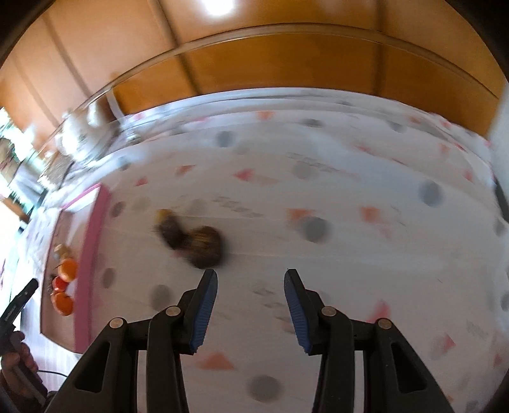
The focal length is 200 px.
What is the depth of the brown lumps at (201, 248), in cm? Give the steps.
Real size ≈ 4.3 cm
Endpoints: (184, 253), (224, 242)
Apparent size = √((224 − 184)² + (253 − 242)²) = 41 px
Depth = focal length × real size / apparent size = 200 × 4.3 / 41 = 21.0 cm
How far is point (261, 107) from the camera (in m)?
0.31
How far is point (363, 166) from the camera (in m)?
0.21
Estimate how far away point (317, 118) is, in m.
0.25
